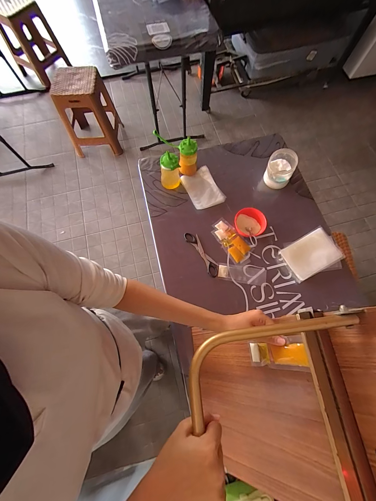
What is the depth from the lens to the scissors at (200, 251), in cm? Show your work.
Edge pixels: (187, 232), (217, 275)
Physical size across the line of sight ≈ 17.5 cm
Size in the image = √((217 − 187)² + (275 − 232)²) = 52 px
Focal length ≈ 210 px
Depth = focal length × physical size ÷ size in the image = 210 × 17.5 ÷ 52 = 70.7 cm
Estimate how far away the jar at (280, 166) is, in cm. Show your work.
Edge pixels: (290, 148), (270, 188)
Physical size across the line of sight ≈ 15.7 cm
Size in the image = √((290 − 270)² + (188 − 148)²) = 45 px
Depth = focal length × physical size ÷ size in the image = 210 × 15.7 ÷ 45 = 73.3 cm
